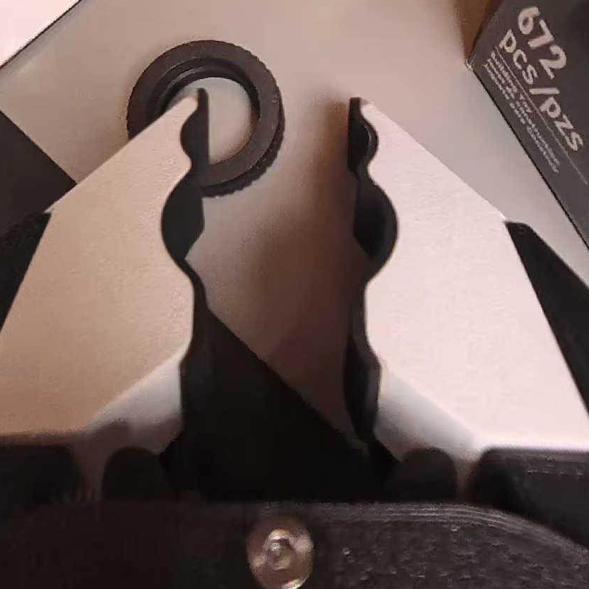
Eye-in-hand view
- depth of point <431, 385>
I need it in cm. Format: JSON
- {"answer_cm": 7.3}
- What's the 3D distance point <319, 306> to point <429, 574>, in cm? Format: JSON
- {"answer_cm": 10.4}
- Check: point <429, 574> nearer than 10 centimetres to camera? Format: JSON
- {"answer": true}
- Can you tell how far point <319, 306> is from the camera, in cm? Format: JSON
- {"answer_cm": 15.8}
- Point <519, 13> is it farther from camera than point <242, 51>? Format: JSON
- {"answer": false}
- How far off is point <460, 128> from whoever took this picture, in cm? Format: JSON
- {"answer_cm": 15.7}
